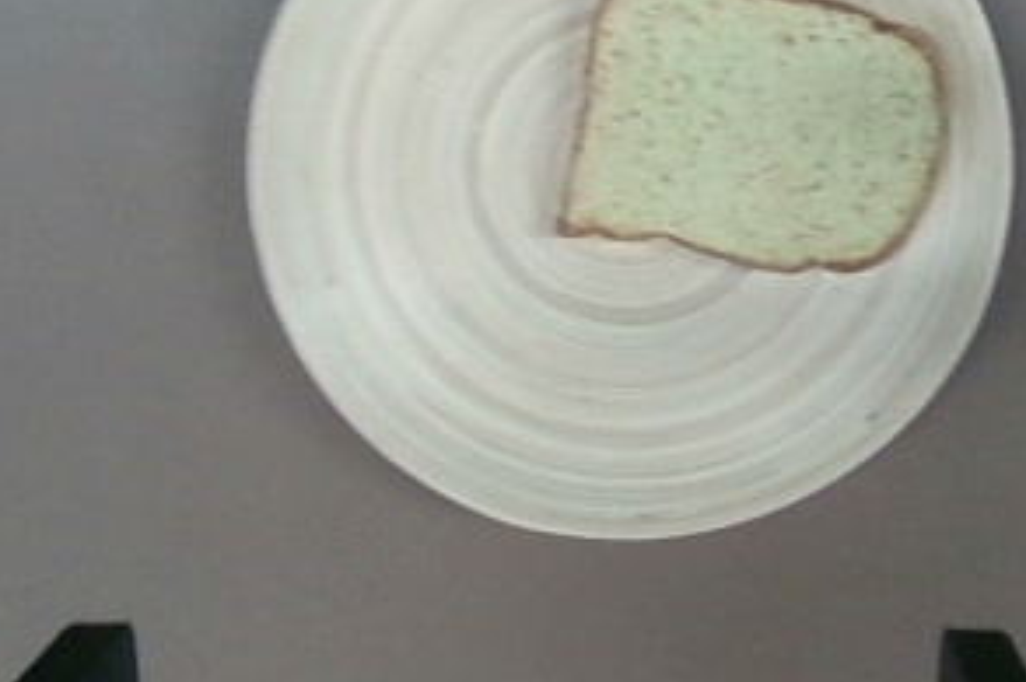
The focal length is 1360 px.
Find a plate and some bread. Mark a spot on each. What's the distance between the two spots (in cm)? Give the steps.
Plate: at (586, 389), depth ≈ 57.5 cm
Bread: at (765, 127), depth ≈ 54.0 cm
Offset across the image ≈ 13.1 cm
Depth offset = 57.5 - 54.0 = 3.5 cm
Total distance = sqrt(offset across the image^2 + depth offset^2) = sqrt(13.1^2 + 3.5^2) = 13.6 cm
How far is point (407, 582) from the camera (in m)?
0.60
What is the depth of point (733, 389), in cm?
57.2
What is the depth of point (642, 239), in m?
0.55
